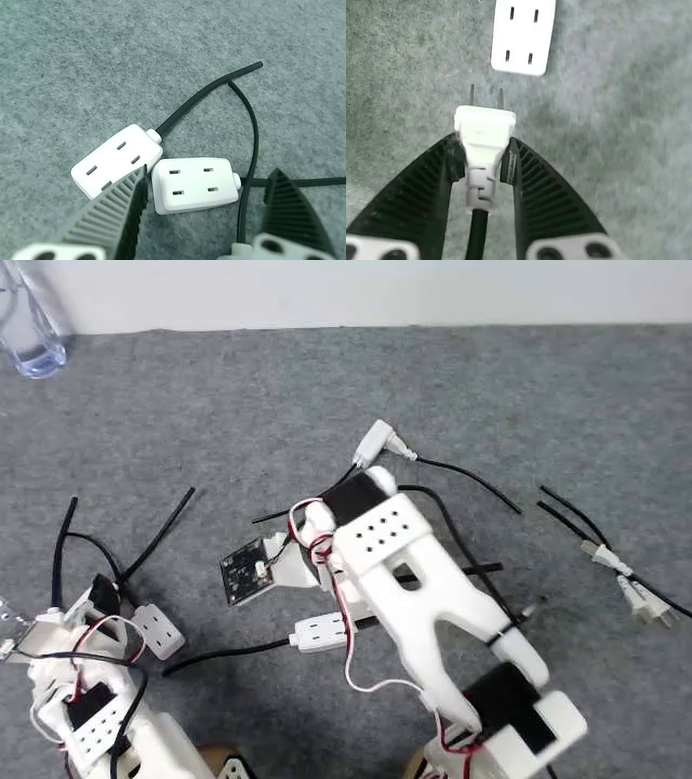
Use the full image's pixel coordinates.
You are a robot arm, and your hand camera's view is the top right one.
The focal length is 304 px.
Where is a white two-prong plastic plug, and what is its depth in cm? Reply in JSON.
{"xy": [485, 124], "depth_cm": 11.9}
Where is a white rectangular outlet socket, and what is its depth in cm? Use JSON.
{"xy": [524, 23], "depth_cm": 15.3}
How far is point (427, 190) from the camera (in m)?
0.10
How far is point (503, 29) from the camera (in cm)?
15.6
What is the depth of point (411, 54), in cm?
18.9
